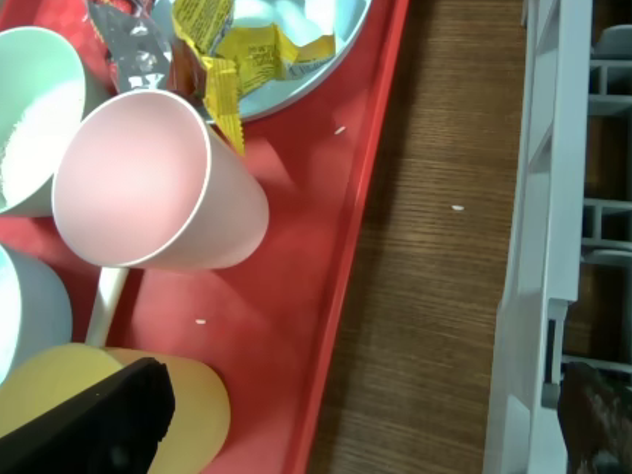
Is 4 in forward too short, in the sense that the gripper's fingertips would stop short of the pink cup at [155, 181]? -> Yes
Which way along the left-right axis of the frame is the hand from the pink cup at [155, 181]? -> Right
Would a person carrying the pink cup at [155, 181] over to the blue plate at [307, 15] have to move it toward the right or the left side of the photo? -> Right
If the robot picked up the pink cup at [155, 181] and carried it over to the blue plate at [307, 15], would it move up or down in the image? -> Up
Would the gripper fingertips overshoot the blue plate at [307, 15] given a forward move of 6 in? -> No
